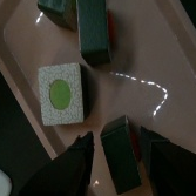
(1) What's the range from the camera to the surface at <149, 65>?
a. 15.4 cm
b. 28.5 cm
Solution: a.
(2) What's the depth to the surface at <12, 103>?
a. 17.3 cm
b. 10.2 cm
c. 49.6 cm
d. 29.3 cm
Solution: a.
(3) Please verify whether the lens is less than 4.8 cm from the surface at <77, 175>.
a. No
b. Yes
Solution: a.
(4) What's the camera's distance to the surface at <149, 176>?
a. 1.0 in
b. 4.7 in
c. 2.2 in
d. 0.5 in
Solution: b.
